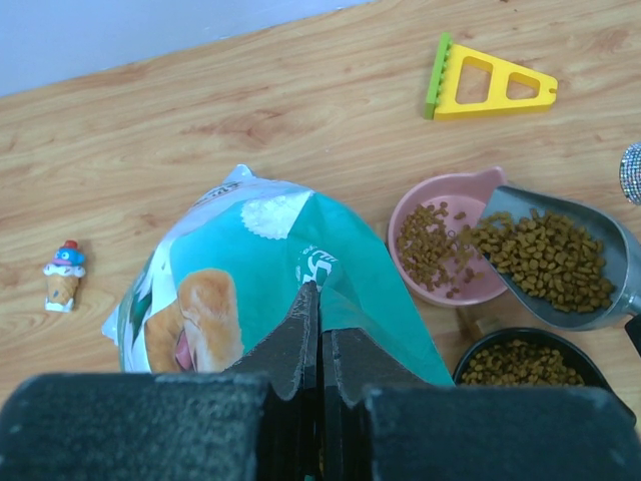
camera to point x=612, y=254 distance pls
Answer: 25.7 centimeters.
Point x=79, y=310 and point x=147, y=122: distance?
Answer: 24.5 centimeters.
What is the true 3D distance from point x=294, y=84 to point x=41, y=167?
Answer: 34.5 centimeters.
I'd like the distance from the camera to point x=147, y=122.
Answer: 55.6 centimeters.
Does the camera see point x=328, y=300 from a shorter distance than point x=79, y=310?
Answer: Yes.
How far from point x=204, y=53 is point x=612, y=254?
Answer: 52.6 centimeters.
